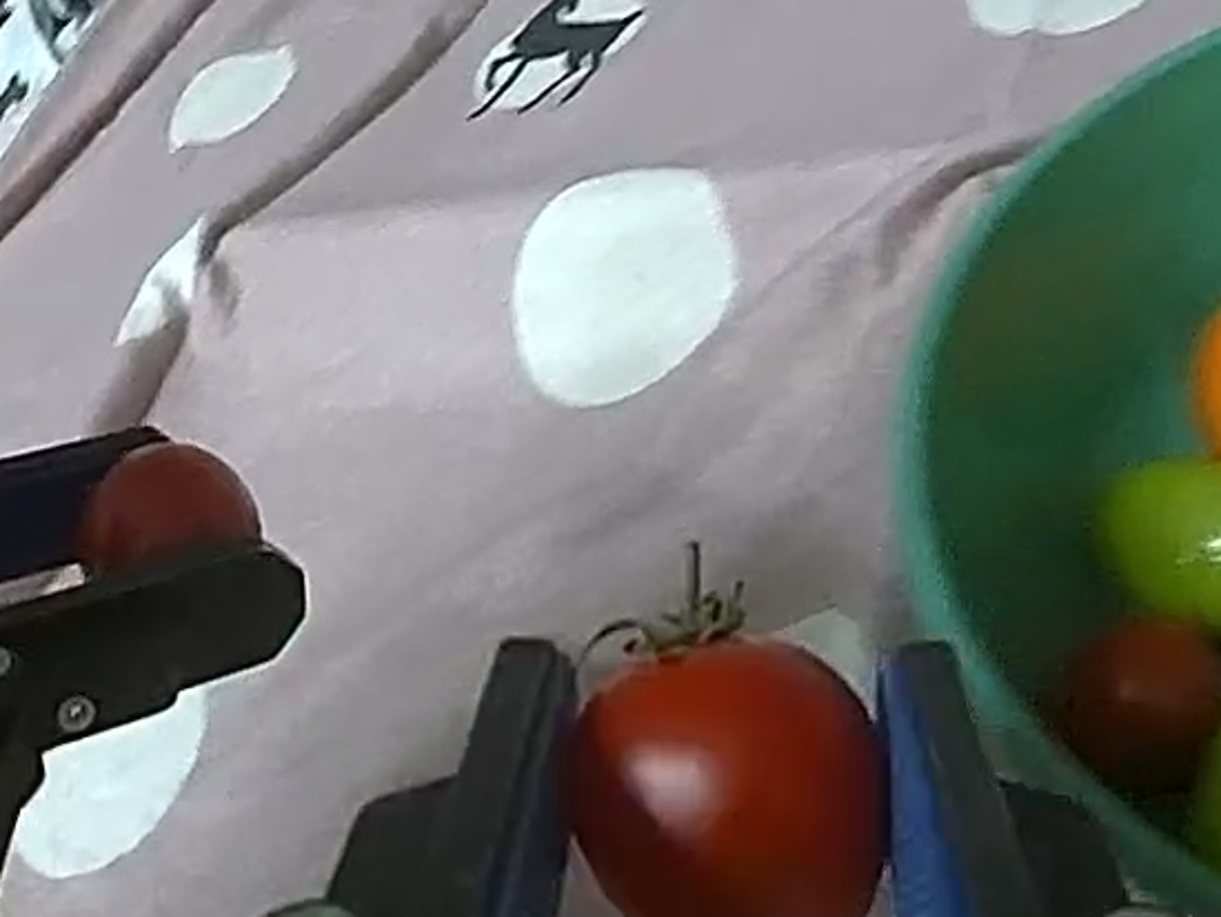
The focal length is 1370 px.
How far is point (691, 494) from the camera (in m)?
0.31
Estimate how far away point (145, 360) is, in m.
0.42
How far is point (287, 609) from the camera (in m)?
0.17
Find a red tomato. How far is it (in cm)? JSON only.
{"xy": [733, 813], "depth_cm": 10.5}
